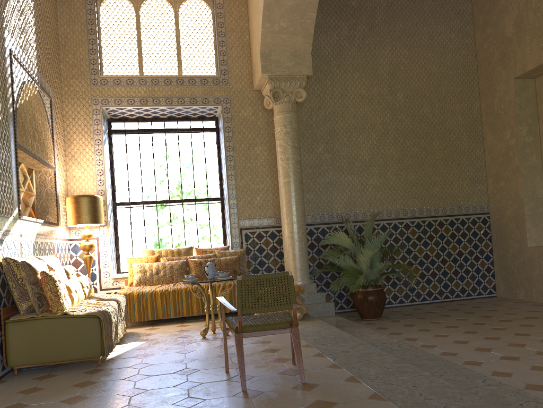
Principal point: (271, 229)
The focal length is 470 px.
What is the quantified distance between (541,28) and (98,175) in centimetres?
1070

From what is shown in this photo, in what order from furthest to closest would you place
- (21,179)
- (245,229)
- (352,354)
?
(245,229)
(21,179)
(352,354)

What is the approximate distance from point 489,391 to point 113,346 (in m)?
5.12

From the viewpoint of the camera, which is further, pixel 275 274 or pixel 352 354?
pixel 352 354

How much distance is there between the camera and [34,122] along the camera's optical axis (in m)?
8.45

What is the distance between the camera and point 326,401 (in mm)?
4441

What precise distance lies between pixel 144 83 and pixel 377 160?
20.2 feet

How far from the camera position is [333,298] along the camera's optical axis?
11906 millimetres

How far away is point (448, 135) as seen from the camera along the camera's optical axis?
12739 mm

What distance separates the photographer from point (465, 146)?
42.1ft

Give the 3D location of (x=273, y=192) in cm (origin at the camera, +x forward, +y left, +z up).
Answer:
(1171, -5, 94)

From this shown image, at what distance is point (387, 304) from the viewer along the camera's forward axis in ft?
40.0

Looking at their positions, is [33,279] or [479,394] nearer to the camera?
[479,394]

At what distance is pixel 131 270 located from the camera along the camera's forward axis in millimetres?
10497

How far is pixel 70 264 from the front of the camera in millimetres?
10630

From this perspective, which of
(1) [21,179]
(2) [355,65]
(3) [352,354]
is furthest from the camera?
(2) [355,65]

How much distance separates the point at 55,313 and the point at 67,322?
8.3 inches

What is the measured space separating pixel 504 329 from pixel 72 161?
9.77m

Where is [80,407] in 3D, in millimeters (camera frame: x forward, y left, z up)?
(4783, 1948, -1799)

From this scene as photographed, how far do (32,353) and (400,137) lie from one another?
9961 millimetres

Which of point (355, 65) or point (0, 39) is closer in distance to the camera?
point (0, 39)

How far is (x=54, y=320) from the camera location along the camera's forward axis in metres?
6.30

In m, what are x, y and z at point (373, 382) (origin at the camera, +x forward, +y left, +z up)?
(4.91, -1.06, -1.59)
